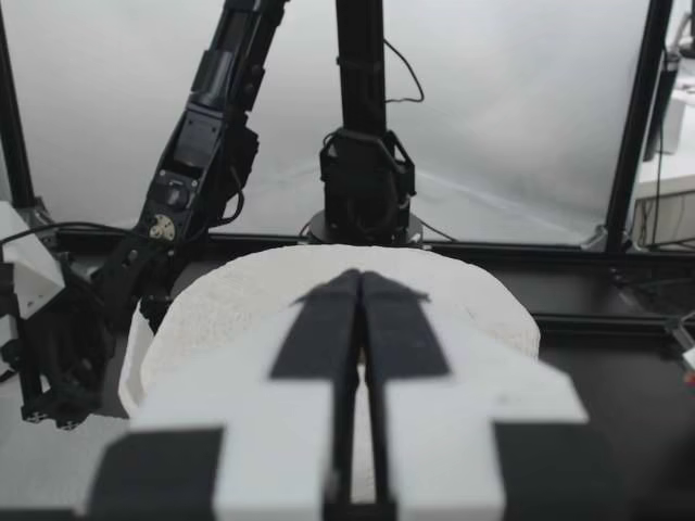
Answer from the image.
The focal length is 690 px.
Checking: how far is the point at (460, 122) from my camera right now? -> 820 millimeters
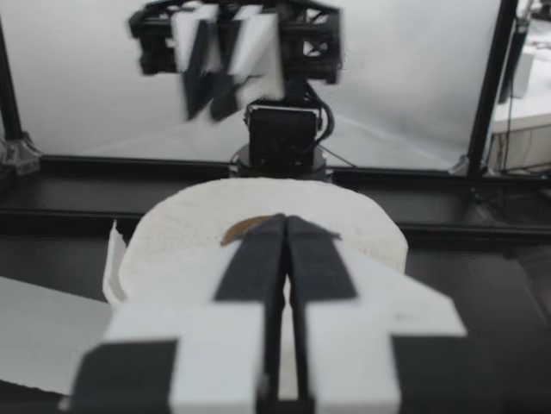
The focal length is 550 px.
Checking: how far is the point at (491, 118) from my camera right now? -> 826 millimeters
